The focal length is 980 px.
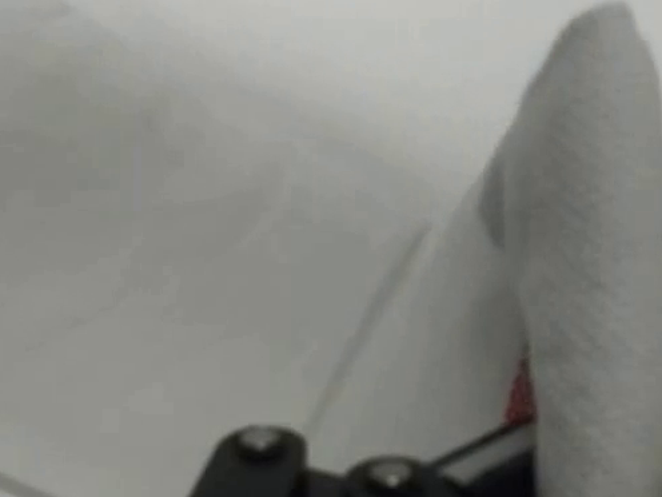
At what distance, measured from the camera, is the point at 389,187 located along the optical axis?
1.191 ft

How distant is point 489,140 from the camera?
0.373 metres

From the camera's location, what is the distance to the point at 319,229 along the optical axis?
0.356 m

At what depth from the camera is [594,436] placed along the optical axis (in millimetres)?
131

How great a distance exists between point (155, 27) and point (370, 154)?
0.086 m

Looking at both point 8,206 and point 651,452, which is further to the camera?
point 8,206

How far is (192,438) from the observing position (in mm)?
342

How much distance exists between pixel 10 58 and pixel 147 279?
0.276 feet

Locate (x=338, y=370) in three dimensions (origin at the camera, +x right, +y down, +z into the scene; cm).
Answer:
(0.3, 4.5, 35.4)

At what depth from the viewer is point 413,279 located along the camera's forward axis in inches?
14.30

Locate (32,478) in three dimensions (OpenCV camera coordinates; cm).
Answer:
(-9.8, 7.7, 33.1)

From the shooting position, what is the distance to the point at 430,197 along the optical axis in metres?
0.367

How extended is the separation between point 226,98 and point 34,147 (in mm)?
66

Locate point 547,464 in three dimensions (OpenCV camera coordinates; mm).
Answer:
(31, 30, 134)

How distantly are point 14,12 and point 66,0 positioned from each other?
0.017 meters

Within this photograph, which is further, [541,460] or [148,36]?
[148,36]

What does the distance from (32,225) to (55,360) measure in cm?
4.5

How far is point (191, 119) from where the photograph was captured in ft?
1.144

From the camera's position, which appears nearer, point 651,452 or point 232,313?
point 651,452

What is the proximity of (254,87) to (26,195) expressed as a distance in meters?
0.085

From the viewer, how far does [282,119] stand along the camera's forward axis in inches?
13.99
